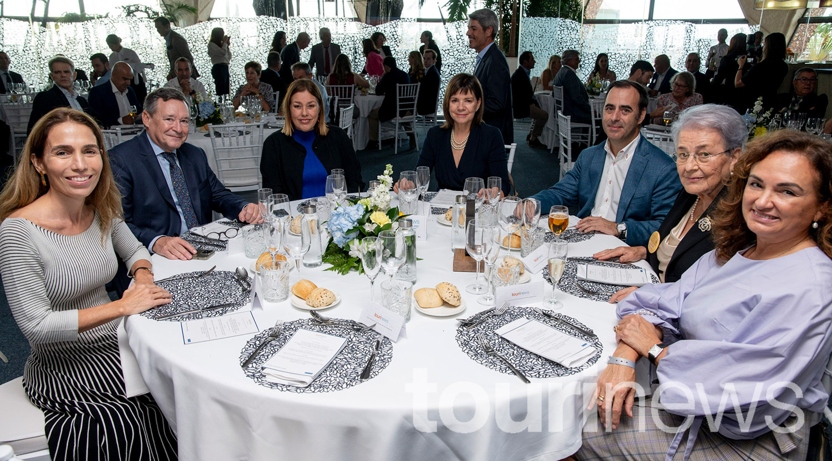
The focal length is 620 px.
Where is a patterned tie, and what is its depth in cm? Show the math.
Position in the image: (181, 191)
Opposite edges: (168, 152), (193, 226)
Span in pixels = sqrt((193 - 168)^2 + (226 - 152)^2) = 78 px
Physical span: about 31.3 cm
Distance = focal length * physical span / span in pixels = 620 * 31.3 / 78 = 248.8 cm
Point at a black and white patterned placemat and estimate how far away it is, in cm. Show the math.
Position in the image: (336, 369)
Opposite edges: (239, 359), (391, 352)
Span in pixels = sqrt((391 - 239)^2 + (359 - 352)^2) = 152 px
Physical span: about 33.7 cm
Distance = focal length * physical span / span in pixels = 620 * 33.7 / 152 = 137.5 cm
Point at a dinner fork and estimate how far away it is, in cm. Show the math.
Position in the image: (494, 353)
Opposite edges: (477, 335), (528, 383)
Span in pixels = sqrt((528 - 477)^2 + (383 - 335)^2) = 70 px
Physical span: about 16.0 cm
Distance = focal length * physical span / span in pixels = 620 * 16.0 / 70 = 141.7 cm
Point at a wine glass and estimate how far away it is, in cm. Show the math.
Position in the image: (490, 259)
Opposite edges: (486, 304), (492, 226)
Span in pixels = sqrt((492 - 486)^2 + (304 - 226)^2) = 78 px
Physical span: about 20.2 cm
Distance = focal length * physical span / span in pixels = 620 * 20.2 / 78 = 160.6 cm
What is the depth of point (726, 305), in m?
1.439
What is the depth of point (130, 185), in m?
2.360
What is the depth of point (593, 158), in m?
2.636
